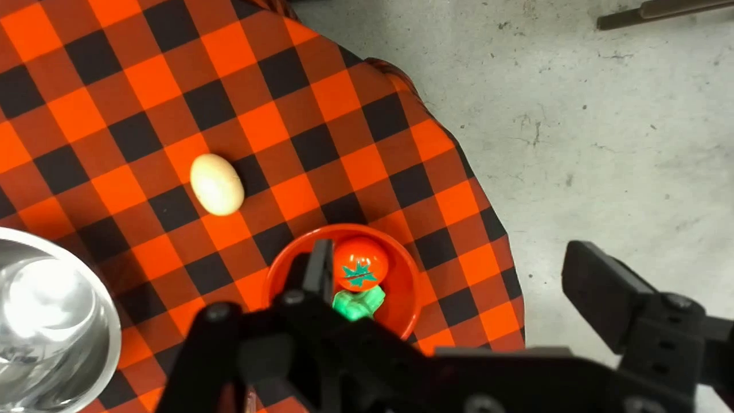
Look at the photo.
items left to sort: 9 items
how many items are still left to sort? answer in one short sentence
there are 9 items left to sort.

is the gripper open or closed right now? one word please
open

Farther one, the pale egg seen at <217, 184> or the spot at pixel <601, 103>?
the spot at pixel <601, 103>

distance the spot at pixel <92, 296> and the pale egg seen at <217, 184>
roughly 19.7 cm

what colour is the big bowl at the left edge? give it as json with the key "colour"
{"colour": "silver"}

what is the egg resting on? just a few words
on the checkered cloth

